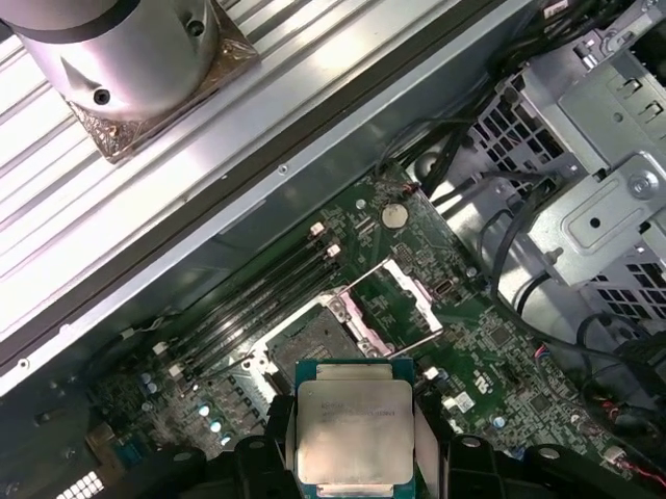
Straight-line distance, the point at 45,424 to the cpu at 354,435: 0.194 meters.
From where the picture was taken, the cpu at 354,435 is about 0.152 meters away.
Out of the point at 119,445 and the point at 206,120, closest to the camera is the point at 119,445.
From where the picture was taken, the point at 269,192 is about 0.177 meters away.
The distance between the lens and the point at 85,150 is 0.360 meters.
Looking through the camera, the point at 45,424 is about 0.234 meters away.
